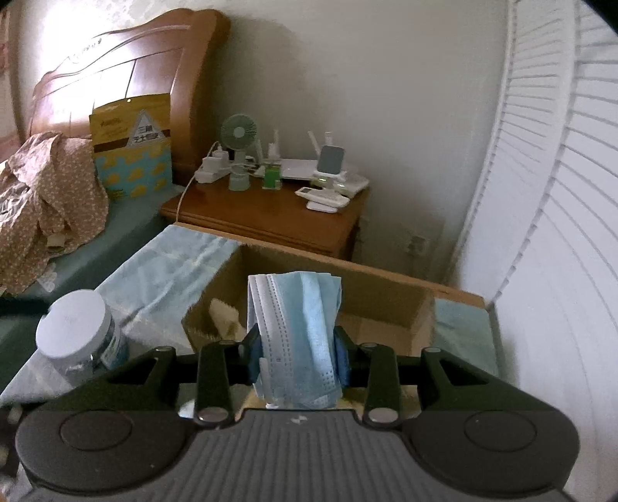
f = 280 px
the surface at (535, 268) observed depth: 28.2 centimetres.
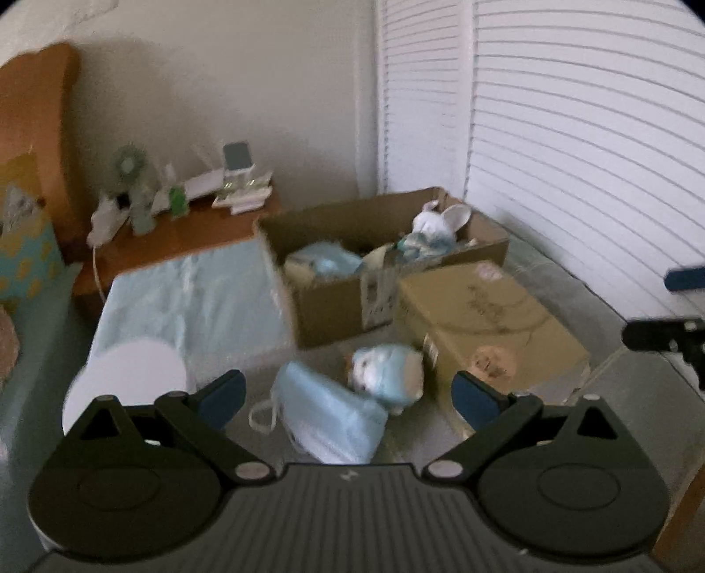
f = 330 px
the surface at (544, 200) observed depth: 37.9 centimetres.
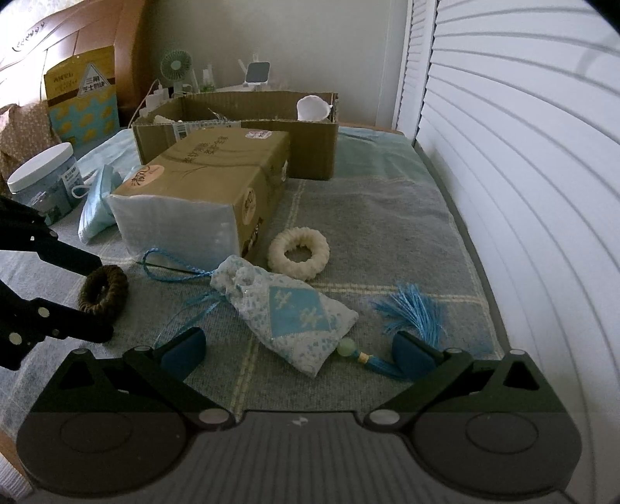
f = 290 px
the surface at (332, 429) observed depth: 5.1 centimetres.
